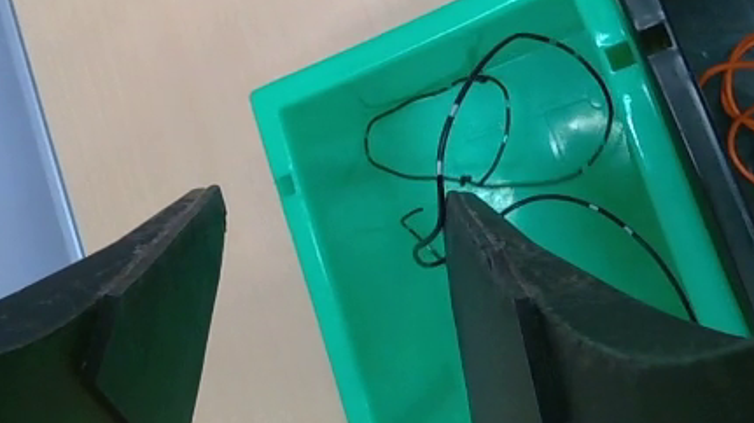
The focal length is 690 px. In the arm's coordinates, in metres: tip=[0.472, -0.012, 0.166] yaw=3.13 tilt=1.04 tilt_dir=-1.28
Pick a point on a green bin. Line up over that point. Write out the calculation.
Green bin: at (336, 222)
Going straight down, the gripper lands at: (505, 191)
Offset right in the image ≈ -0.045 m
Offset up in the image ≈ -0.011 m
Image right, in the arm's axes = (cos(yaw), sin(yaw)) = (cos(3.13), sin(3.13)) = (-1.000, 0.012)
Image up, in the arm's axes = (-sin(yaw), cos(yaw)) = (-0.012, -1.000)
Move = offset right × image right + offset up × image up = -0.045 × (-1.000, 0.012) + (-0.011) × (-0.012, -1.000) = (0.045, 0.010) m
Target = tip + move = (0.472, -0.012) + (0.045, 0.010) = (0.517, -0.002) m
Length of the move = √(0.045² + 0.010²) = 0.046 m
Lined up already (within 0.02 m)? 0.046 ≥ 0.02, so no
